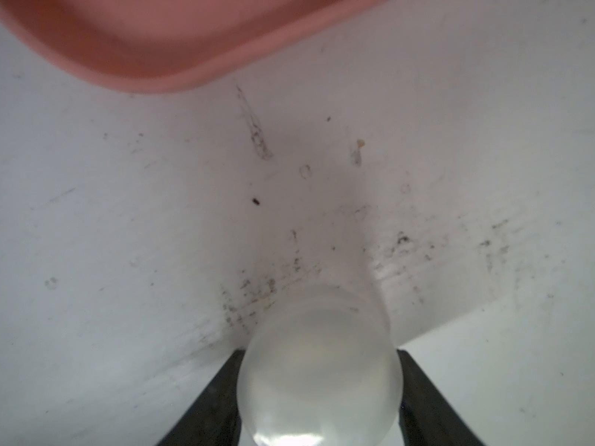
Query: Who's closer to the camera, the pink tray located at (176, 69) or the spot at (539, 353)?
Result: The pink tray located at (176, 69).
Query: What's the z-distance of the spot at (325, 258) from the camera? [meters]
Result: 0.090 meters.
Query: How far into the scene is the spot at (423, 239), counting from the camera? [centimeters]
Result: 8.9 centimeters.
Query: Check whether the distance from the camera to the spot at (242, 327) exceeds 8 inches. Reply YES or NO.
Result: NO.
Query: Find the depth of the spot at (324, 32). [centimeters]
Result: 7.0 centimeters.
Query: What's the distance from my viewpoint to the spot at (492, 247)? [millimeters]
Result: 89 millimeters.
